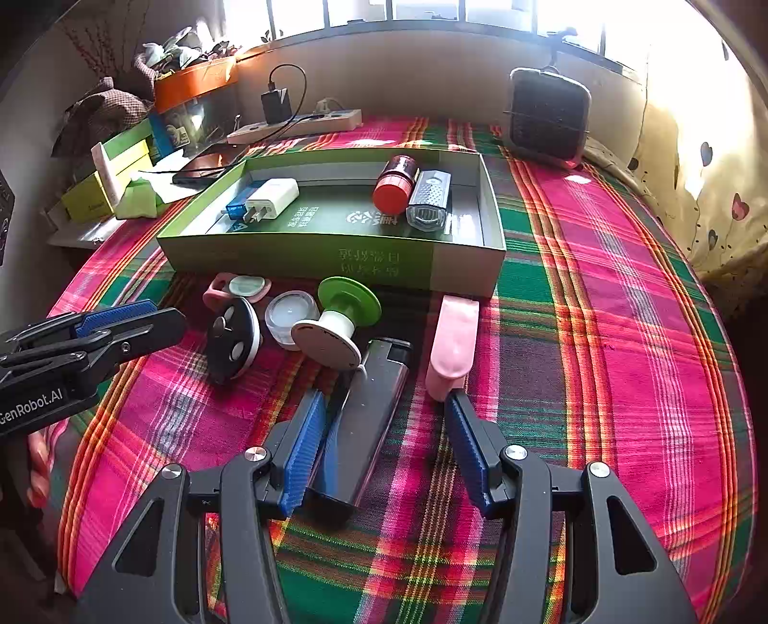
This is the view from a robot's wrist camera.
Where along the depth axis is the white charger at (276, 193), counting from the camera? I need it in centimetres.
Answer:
It's 22.0 cm away.
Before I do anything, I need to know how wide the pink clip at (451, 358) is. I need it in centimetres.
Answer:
Looks like 1.7 cm.
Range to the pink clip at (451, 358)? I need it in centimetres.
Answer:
Somewhere near 11.4 cm.
